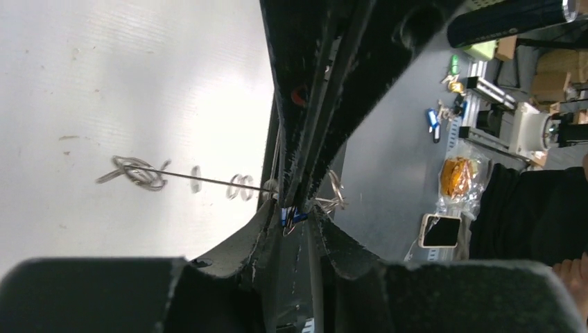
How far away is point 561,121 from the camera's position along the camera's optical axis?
33.22 inches

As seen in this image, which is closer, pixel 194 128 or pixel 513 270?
pixel 513 270

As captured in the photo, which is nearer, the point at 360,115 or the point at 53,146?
the point at 360,115

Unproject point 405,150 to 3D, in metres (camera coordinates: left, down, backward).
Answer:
(-0.229, -0.040, -0.636)

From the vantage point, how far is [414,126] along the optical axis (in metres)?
0.644

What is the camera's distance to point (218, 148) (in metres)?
0.404

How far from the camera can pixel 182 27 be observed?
1.189 ft

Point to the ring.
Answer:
(195, 171)

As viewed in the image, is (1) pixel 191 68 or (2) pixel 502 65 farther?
(2) pixel 502 65

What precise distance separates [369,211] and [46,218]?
0.493m

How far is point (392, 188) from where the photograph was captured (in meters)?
0.624

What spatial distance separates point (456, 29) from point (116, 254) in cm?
77.0

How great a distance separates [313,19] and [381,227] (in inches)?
23.35

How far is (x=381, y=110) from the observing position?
580mm

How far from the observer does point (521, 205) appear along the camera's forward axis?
3.037 ft

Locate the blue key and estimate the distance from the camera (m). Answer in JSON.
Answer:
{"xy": [291, 217], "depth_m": 0.121}

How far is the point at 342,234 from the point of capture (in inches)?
3.81

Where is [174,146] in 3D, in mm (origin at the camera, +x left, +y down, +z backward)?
(153, -28, -372)

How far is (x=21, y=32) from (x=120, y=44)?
8.1 cm
